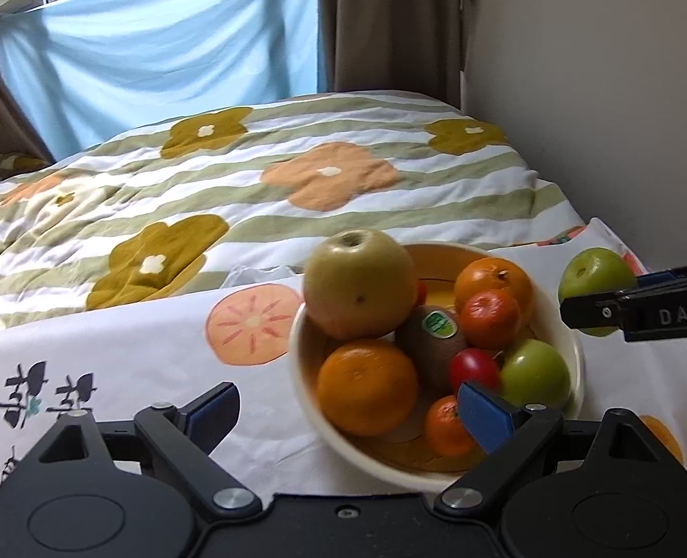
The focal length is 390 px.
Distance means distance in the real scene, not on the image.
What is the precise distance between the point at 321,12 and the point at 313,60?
23.4 cm

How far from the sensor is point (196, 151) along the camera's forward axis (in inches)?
37.50

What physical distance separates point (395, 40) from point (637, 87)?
89.5 cm

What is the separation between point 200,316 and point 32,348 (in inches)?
7.54

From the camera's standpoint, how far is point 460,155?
85.4 centimetres

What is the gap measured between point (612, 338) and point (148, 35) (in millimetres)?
1600

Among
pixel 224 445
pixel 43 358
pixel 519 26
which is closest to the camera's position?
pixel 224 445

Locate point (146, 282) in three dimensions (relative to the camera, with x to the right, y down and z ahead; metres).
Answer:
(-0.349, 0.002, 0.624)

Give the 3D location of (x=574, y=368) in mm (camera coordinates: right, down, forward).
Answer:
(155, 59, 222)

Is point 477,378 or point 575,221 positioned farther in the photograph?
point 575,221

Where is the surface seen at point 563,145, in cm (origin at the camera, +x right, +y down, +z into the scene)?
(59.0, -36.9, 88.1)

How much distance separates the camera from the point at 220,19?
1.16 m

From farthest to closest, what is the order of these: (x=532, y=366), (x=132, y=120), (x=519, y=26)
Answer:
(x=132, y=120) → (x=519, y=26) → (x=532, y=366)

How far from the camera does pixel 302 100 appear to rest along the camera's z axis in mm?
1120

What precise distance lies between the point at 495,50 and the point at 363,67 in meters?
0.48

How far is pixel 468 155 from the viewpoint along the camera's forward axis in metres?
0.84

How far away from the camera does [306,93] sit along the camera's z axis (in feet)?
4.75

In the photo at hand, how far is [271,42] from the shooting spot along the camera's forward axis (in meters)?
1.27

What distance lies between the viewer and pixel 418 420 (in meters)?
0.22

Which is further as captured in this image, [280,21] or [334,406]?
[280,21]

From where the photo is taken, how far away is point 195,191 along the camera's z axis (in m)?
0.80

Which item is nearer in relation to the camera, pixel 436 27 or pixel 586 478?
pixel 586 478

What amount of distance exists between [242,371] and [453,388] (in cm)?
15.0
